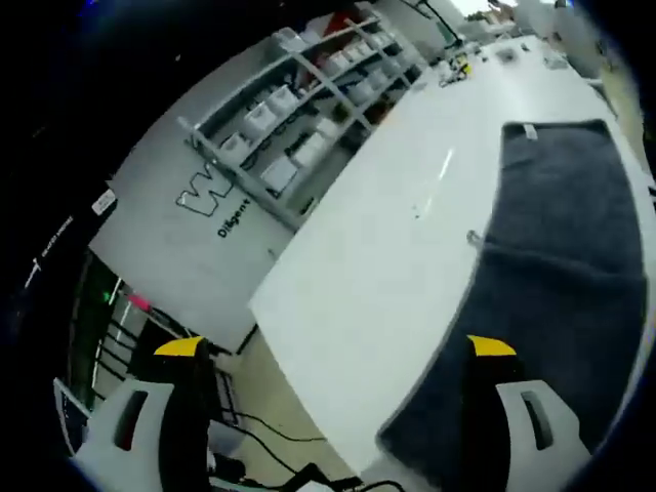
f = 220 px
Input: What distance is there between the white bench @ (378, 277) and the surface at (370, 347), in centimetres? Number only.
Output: 15
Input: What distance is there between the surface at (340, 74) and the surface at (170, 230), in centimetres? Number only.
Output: 271
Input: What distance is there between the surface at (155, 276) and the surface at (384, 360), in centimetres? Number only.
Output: 247
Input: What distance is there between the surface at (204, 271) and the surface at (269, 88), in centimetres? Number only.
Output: 245
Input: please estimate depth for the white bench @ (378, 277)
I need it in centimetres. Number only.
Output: 45
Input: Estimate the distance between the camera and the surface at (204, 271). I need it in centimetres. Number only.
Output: 212
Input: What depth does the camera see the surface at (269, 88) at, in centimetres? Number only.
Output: 227
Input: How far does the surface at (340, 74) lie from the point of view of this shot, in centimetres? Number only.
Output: 209
